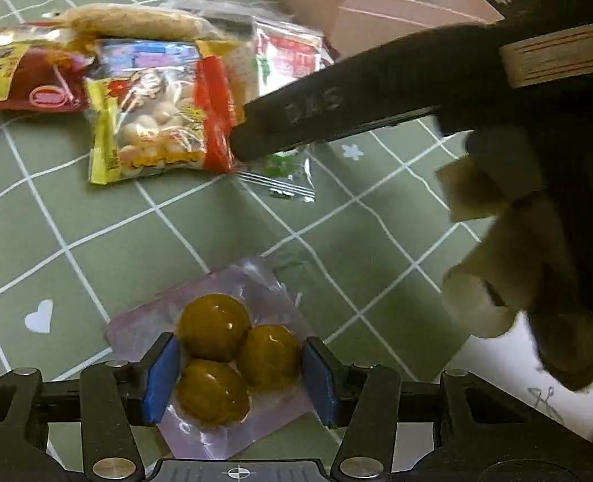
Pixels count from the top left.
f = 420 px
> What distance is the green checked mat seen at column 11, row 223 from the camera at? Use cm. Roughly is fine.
17 cm
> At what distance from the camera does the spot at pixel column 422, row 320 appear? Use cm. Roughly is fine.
20 cm
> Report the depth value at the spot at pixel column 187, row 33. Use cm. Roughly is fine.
26 cm
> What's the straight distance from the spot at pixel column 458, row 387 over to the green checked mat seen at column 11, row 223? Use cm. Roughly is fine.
20 cm
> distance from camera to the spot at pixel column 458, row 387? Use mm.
88 mm
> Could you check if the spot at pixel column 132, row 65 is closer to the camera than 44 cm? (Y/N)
Y
